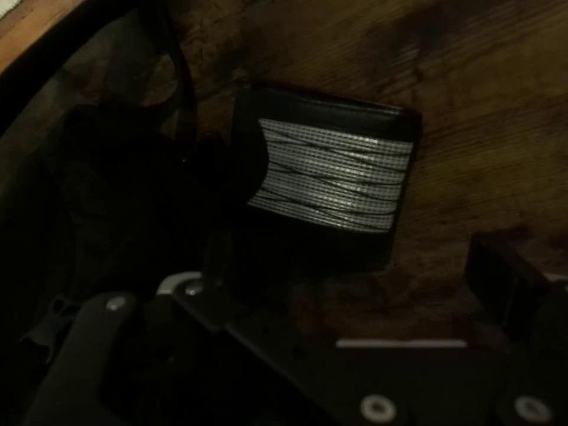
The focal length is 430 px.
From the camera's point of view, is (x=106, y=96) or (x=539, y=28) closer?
(x=539, y=28)

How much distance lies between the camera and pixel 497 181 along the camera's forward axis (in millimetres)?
255

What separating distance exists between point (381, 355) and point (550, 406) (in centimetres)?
3.1

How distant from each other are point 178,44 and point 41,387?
0.909 ft

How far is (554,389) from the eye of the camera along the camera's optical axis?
0.07 metres

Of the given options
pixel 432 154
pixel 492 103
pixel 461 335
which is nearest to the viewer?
pixel 492 103

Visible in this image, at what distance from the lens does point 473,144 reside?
253 millimetres

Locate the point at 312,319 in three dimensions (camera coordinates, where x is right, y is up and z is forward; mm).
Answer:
(23, -86, 350)

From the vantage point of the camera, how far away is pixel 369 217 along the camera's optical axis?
10.53 inches

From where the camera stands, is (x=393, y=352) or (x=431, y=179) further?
(x=431, y=179)

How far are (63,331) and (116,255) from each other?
0.04 metres

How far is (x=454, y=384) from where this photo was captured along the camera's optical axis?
0.09 meters

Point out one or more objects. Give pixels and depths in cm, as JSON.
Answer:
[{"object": "backpack", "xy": [85, 219], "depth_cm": 31.2}]

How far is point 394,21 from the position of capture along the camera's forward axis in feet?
0.81

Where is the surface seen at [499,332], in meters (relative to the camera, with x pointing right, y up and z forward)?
(0.141, -0.078, 0.287)

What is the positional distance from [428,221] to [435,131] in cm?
5.8

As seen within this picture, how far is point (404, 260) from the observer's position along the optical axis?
29.7 centimetres

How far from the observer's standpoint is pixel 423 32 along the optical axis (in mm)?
242
